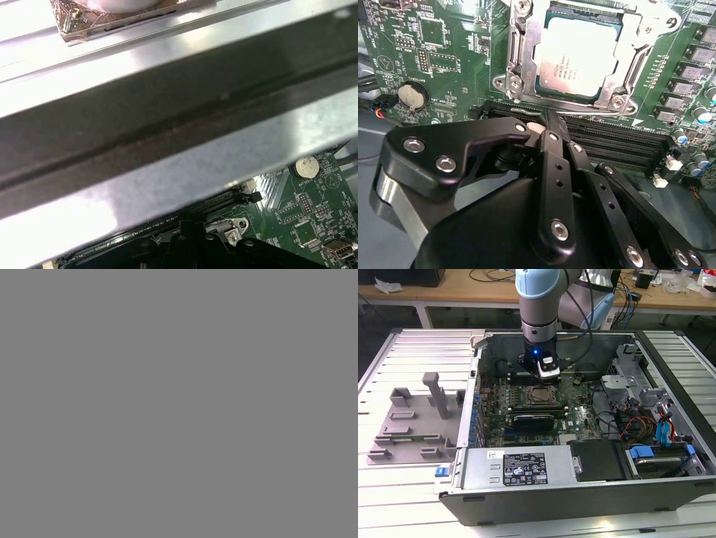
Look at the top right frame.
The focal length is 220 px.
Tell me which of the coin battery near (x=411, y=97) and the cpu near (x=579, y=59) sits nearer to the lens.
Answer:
the cpu
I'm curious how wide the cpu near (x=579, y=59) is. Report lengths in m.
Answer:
roughly 0.047 m
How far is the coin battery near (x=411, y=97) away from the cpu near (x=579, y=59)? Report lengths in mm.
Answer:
roughly 128 mm
